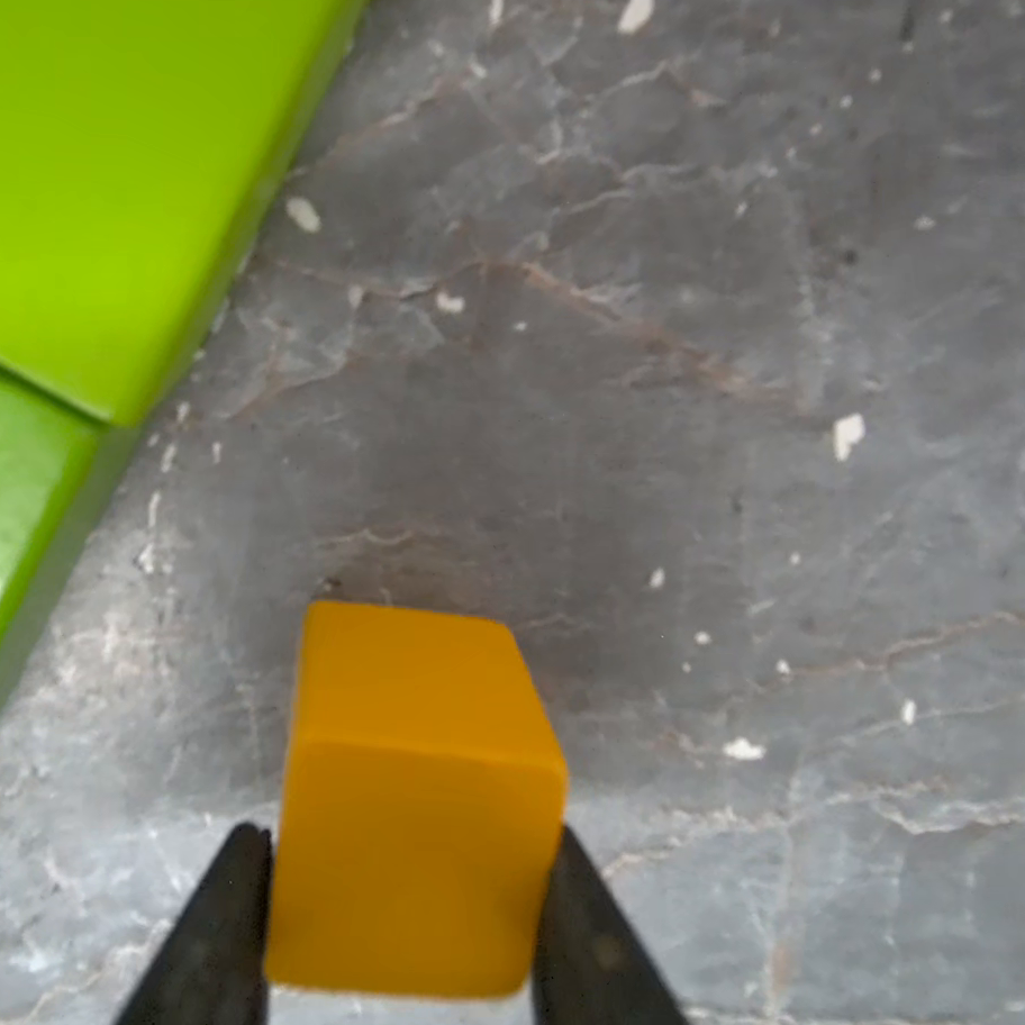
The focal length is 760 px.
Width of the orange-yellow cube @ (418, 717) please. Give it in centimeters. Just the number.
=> 2.9
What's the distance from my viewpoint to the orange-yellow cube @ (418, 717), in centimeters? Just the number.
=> 8.2
